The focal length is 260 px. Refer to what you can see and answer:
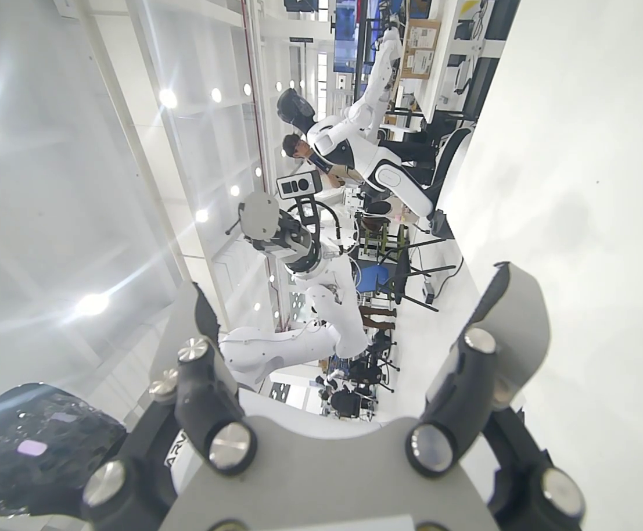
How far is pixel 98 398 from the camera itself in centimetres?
303.2

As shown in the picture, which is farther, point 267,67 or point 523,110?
point 267,67

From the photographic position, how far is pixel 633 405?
0.474ft

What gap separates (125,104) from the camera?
112.72 inches

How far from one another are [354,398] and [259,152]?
4333 millimetres

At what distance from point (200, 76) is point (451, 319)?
158.55 inches

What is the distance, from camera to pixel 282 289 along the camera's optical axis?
5.348 m

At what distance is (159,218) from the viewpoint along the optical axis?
3.418 meters

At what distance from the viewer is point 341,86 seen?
183.67 inches

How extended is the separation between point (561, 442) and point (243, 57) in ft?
17.038

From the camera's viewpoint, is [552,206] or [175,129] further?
[175,129]

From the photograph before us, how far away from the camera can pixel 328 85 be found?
4.717m

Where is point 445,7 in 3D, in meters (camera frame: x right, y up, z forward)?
(0.569, 1.176, 1.101)

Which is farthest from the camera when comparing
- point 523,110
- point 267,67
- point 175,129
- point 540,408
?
point 267,67

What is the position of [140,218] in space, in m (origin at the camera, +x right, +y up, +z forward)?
(-2.051, 0.550, 3.274)

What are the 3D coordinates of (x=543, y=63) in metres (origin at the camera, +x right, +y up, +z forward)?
(0.249, 0.227, 0.257)

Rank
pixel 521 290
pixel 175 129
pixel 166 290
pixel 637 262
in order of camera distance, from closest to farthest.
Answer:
1. pixel 521 290
2. pixel 637 262
3. pixel 175 129
4. pixel 166 290

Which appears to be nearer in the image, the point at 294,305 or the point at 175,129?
the point at 175,129

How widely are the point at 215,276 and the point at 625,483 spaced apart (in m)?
4.138

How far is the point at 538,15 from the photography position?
27.3 centimetres

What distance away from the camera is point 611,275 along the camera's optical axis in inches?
6.54

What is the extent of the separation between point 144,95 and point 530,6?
347.3cm

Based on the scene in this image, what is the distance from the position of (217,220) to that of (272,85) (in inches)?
105.35
